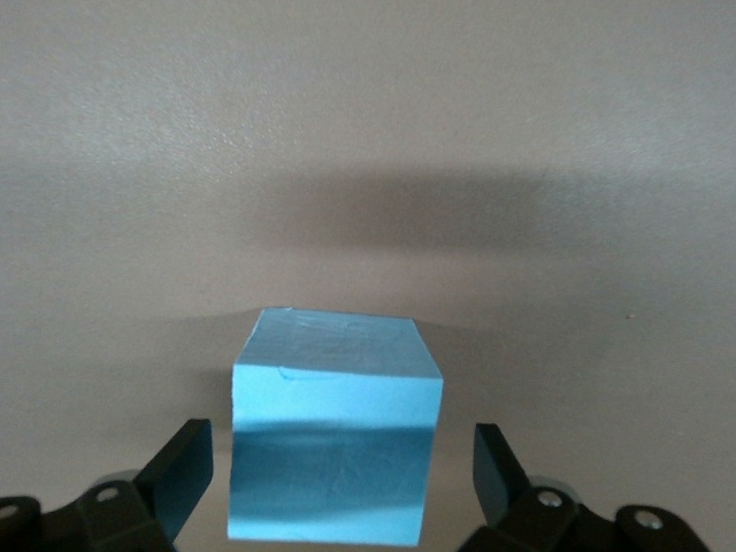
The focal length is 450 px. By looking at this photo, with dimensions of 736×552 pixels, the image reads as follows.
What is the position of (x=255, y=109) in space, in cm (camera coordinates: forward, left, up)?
(16.5, 4.3, 6.4)

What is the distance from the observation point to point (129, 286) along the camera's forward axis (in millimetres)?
175

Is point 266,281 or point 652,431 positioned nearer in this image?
point 266,281

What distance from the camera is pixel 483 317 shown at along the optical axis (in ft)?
0.621

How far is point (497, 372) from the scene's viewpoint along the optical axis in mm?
195

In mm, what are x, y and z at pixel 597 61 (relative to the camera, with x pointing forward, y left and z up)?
(170, -87, 85)

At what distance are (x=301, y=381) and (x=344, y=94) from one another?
0.107 metres

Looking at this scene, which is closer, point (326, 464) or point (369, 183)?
point (326, 464)

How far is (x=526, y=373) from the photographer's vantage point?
0.196m

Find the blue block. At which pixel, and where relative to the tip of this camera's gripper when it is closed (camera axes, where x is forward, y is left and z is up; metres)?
(335, 442), offset (-0.039, 0.000, 0.017)

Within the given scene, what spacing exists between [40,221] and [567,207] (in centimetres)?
20.6

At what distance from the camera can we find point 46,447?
18.7 cm

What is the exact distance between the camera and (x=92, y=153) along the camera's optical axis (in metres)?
0.164

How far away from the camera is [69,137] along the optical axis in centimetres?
16.2

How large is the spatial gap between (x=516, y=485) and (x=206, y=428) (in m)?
0.097

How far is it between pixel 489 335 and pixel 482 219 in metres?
0.050

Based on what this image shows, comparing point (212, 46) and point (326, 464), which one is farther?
point (212, 46)

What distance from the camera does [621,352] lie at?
198 millimetres
